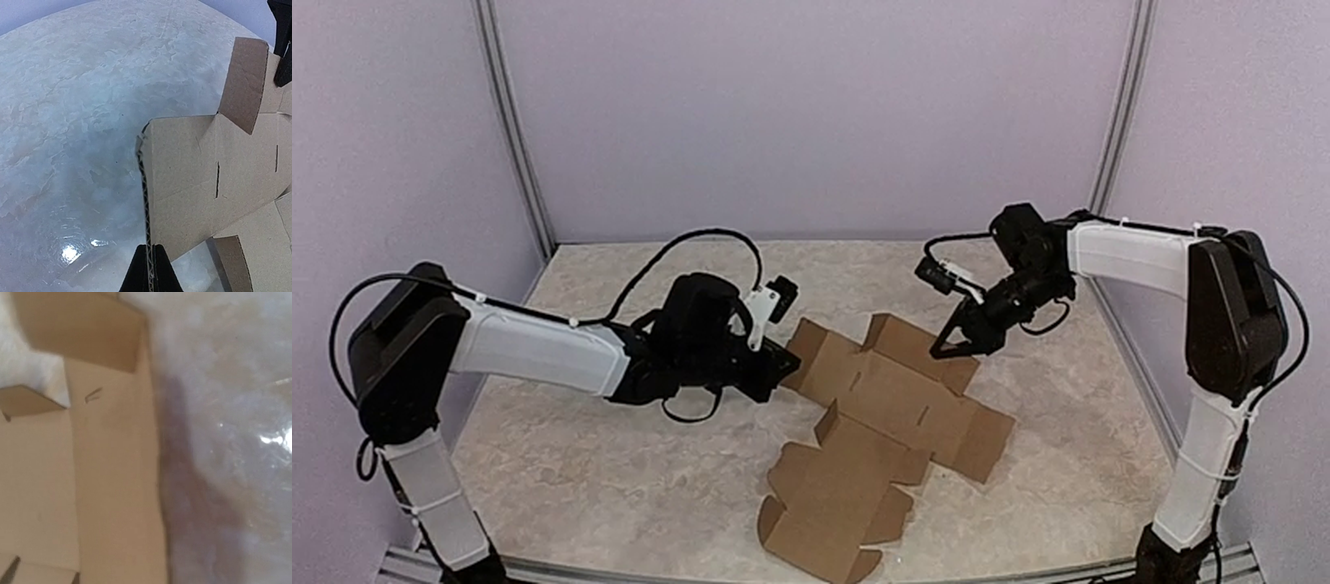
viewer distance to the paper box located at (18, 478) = 0.256 meters.
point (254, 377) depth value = 0.204 meters.
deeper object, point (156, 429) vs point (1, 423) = Point (1, 423).
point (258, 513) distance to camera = 0.184 meters.
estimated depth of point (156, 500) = 0.213 meters.
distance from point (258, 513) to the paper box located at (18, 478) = 0.179 meters.
